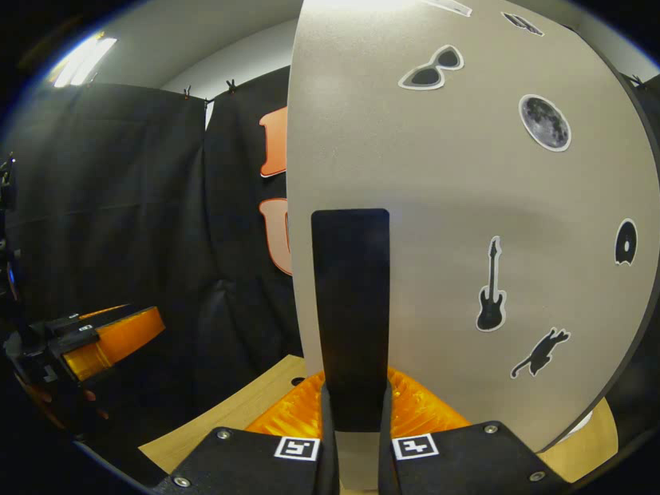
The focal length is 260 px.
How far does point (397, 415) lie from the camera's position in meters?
0.086

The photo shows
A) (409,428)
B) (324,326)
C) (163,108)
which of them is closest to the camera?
(409,428)

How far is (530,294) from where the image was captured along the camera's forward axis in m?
0.120

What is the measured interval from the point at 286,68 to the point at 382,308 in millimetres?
852

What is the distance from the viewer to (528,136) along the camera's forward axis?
0.345 feet

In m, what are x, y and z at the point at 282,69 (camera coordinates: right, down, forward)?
(-0.168, -0.636, 0.610)

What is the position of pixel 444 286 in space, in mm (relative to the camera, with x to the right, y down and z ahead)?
(66, 25, 135)

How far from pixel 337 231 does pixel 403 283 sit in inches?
2.26

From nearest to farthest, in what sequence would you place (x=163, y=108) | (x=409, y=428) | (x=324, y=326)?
(x=409, y=428)
(x=324, y=326)
(x=163, y=108)

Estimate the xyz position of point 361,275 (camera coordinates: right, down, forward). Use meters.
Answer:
(0.014, 0.015, 0.114)

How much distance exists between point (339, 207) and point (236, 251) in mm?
755

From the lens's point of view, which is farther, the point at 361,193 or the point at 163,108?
the point at 163,108

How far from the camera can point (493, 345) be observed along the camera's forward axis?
0.132 meters

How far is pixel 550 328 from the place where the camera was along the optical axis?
0.117m

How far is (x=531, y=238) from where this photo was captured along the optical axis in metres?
0.116

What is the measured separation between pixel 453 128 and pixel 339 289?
118 mm

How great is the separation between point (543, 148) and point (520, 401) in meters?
0.218

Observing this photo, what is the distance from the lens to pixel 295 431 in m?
0.076

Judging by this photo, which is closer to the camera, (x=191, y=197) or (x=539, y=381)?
(x=539, y=381)

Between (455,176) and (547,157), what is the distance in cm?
6.7

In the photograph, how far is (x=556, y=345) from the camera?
11.5 cm

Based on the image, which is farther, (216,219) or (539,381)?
(216,219)

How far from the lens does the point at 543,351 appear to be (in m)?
0.120
